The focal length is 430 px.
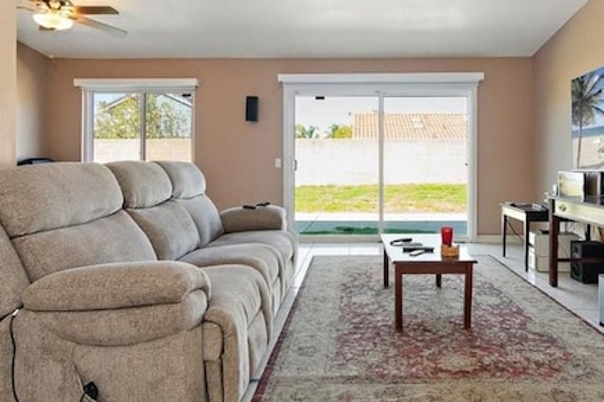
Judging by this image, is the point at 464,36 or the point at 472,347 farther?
the point at 464,36

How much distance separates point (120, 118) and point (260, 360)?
4.66 m

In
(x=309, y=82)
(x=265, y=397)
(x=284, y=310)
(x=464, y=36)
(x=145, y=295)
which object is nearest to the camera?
(x=145, y=295)

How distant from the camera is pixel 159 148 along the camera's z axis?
5.77 meters

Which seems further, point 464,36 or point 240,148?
point 240,148

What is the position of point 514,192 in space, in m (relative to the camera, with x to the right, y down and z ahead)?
(2.66, -0.11, 5.08)

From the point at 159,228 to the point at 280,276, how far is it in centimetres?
77

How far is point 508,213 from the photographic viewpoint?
13.2 feet

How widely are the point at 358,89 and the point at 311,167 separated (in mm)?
1172

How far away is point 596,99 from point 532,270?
61.7 inches

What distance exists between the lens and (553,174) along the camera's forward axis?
4.41 meters

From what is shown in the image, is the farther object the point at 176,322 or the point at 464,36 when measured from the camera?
the point at 464,36

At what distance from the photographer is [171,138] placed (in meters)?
5.73

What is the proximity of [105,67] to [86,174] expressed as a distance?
13.5 ft

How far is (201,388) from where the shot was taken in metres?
1.58

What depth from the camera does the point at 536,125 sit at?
4878 mm

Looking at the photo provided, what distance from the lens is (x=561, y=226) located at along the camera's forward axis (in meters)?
4.17

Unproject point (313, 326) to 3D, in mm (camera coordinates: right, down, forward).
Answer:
(82, 733, 2585)

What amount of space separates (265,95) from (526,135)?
3.34 meters

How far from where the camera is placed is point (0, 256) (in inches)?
63.2

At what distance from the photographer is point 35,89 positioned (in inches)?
218

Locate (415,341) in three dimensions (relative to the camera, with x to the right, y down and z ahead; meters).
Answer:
(0.61, 0.75, 2.28)

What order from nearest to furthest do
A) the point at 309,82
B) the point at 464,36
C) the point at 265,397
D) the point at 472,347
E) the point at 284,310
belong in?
the point at 265,397 → the point at 472,347 → the point at 284,310 → the point at 464,36 → the point at 309,82
